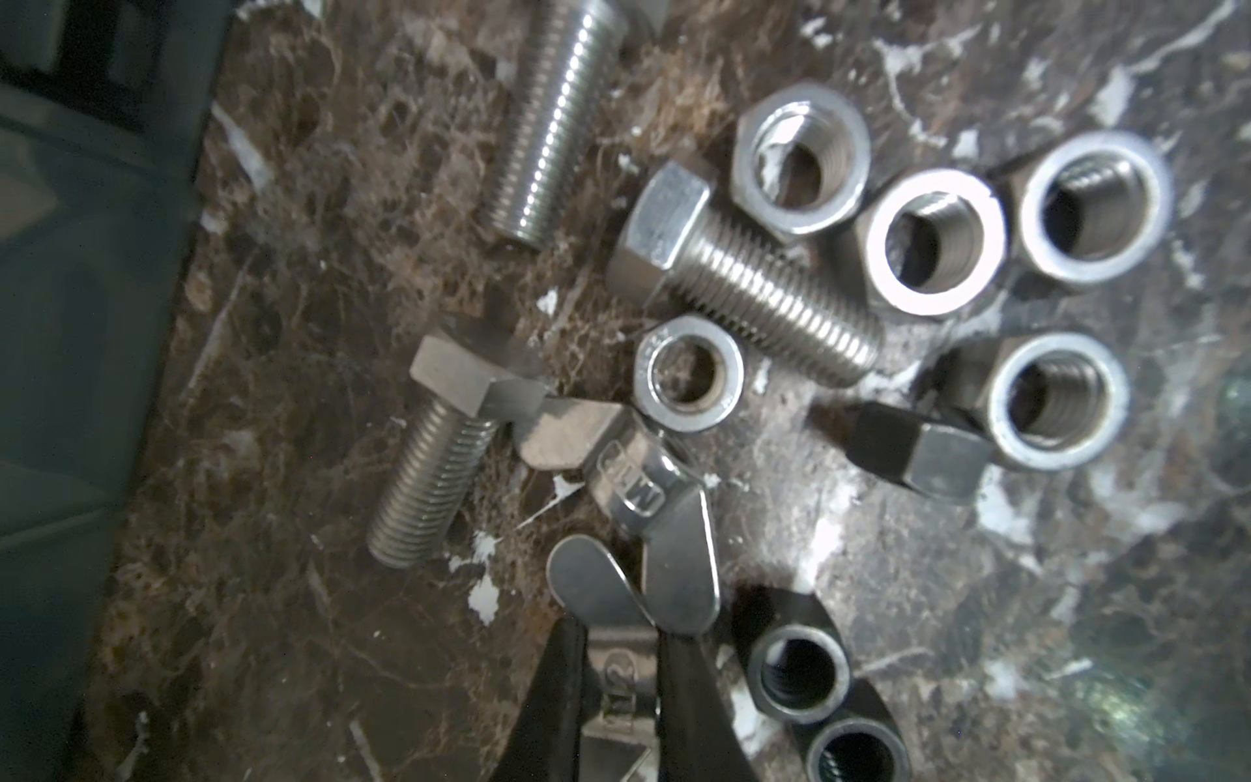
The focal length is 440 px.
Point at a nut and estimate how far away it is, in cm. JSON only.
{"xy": [927, 454], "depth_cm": 7.2}
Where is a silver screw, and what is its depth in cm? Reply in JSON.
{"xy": [580, 30], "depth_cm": 7.3}
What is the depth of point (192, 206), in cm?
9.8
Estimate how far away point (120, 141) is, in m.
0.081
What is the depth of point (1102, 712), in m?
0.094
